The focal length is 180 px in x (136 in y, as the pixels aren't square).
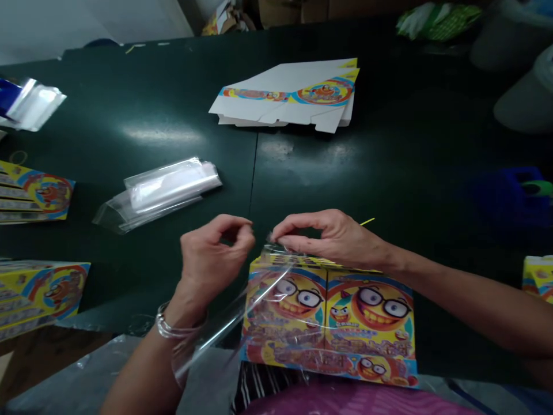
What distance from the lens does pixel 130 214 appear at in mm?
435

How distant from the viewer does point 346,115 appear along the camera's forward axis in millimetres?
451

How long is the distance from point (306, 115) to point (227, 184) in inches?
11.73

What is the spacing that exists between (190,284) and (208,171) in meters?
0.34

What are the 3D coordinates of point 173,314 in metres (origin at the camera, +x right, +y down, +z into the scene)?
(-0.105, 0.144, 0.176)

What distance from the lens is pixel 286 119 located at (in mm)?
457

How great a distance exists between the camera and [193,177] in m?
0.43

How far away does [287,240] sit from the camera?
193 mm

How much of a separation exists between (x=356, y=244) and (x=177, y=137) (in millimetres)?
576

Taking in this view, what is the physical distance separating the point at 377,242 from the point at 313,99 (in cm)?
49.2

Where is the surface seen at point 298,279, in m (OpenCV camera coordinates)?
(0.029, 0.122, 0.235)

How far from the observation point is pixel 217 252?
0.562 feet

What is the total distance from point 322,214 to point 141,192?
0.46 metres

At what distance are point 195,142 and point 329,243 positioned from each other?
1.670 ft

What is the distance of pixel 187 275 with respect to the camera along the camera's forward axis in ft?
0.58

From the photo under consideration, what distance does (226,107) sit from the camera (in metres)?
0.47

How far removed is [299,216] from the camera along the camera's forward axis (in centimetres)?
18.7

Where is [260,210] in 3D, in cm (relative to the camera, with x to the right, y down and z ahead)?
(-3.8, 0.9, 43.0)
